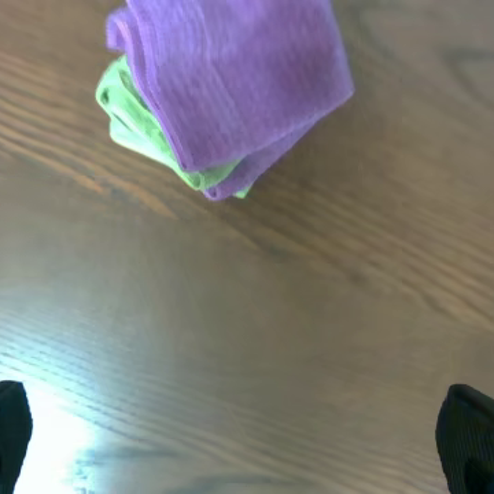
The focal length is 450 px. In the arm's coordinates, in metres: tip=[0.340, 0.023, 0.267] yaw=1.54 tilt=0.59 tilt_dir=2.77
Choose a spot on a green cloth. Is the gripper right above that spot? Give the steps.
Green cloth: at (136, 131)
Going straight down, the gripper lands at: (152, 321)
Offset right in the picture ≈ -0.018 m
Offset up in the picture ≈ 0.135 m
Picture right, in the arm's axes = (cos(yaw), sin(yaw)) = (cos(1.54), sin(1.54)) = (0.031, 1.000)
Picture up, in the arm's axes = (-sin(yaw), cos(yaw)) = (-1.000, 0.031)
Move = offset right × picture right + offset up × picture up = -0.018 × (0.031, 1.000) + 0.135 × (-1.000, 0.031) = (-0.136, -0.014) m
New position = tip + move = (0.340, 0.023) + (-0.136, -0.014) = (0.204, 0.009) m
Length of the move = √((-0.136)² + (-0.014)²) = 0.137 m
Lined up (within 0.02 m)? 0.137 ≥ 0.02, so no
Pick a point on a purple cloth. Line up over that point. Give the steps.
Purple cloth: at (240, 63)
Going straight down, the gripper lands at: (152, 321)
Offset right in the picture ≈ 0.049 m
Offset up in the picture ≈ 0.177 m
Picture right, in the arm's axes = (cos(yaw), sin(yaw)) = (cos(1.54), sin(1.54)) = (0.031, 1.000)
Picture up, in the arm's axes = (-sin(yaw), cos(yaw)) = (-1.000, 0.031)
Move = offset right × picture right + offset up × picture up = 0.049 × (0.031, 1.000) + 0.177 × (-1.000, 0.031) = (-0.175, 0.054) m
New position = tip + move = (0.340, 0.023) + (-0.175, 0.054) = (0.165, 0.077) m
Length of the move = √((-0.175)² + 0.054²) = 0.183 m
Lined up before moving (within 0.02 m)? 0.183 ≥ 0.02, so no
